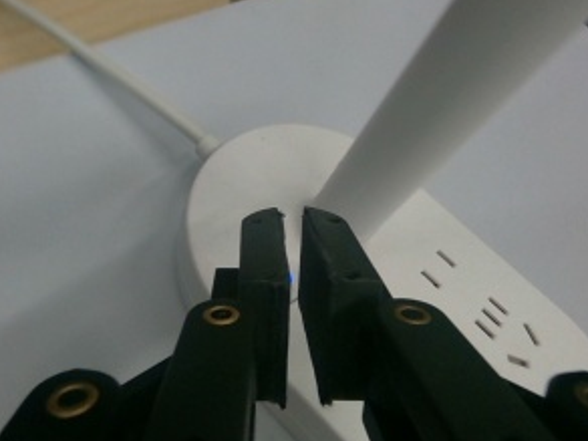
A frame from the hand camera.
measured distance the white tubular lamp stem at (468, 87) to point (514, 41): 1.2 cm
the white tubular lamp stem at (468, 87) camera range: 9.4 cm
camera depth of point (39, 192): 15.6 cm
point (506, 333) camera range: 16.0 cm
